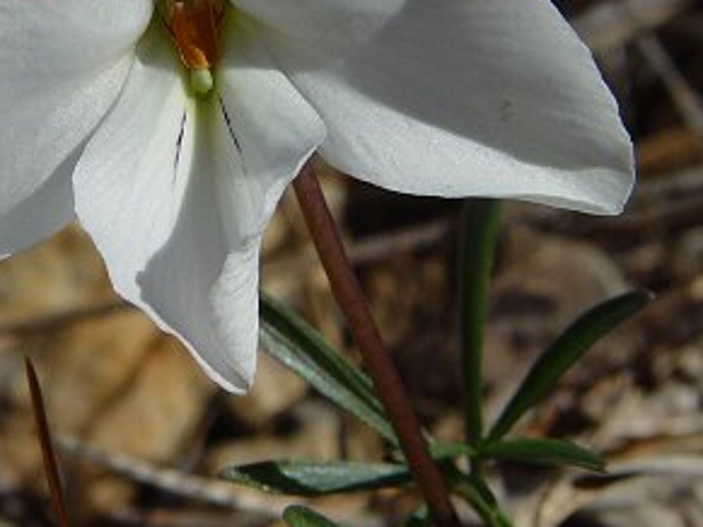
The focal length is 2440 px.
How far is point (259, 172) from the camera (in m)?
0.094
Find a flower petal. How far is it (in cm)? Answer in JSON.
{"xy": [440, 68], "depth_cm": 9.3}
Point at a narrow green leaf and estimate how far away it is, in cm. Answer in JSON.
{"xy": [474, 303], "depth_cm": 10.9}
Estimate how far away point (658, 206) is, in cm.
14.1
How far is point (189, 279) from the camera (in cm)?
9.3
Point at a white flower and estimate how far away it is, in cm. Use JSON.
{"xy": [179, 30], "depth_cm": 9.8}
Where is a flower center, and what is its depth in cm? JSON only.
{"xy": [194, 25], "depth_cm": 9.8}
